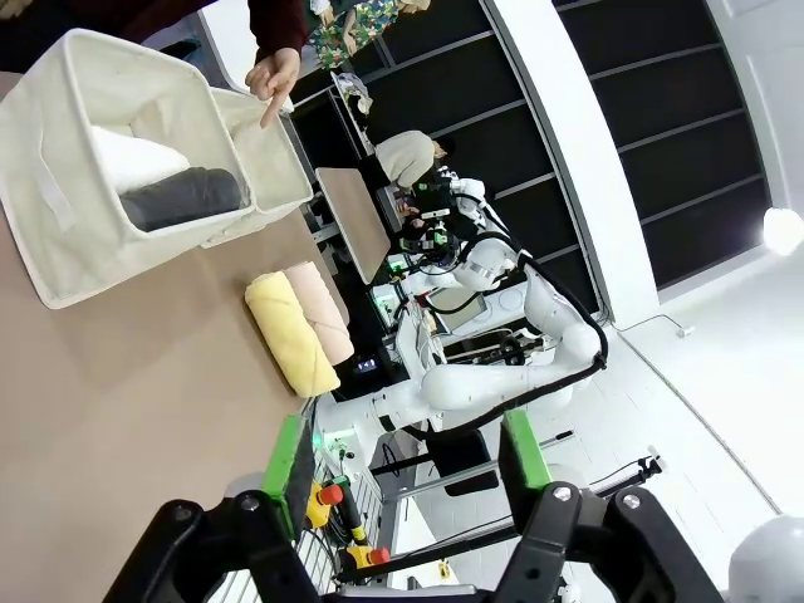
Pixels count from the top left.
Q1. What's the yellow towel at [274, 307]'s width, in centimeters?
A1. 7.4

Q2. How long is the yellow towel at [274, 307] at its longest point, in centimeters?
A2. 21.4

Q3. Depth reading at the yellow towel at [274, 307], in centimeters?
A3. 70.0

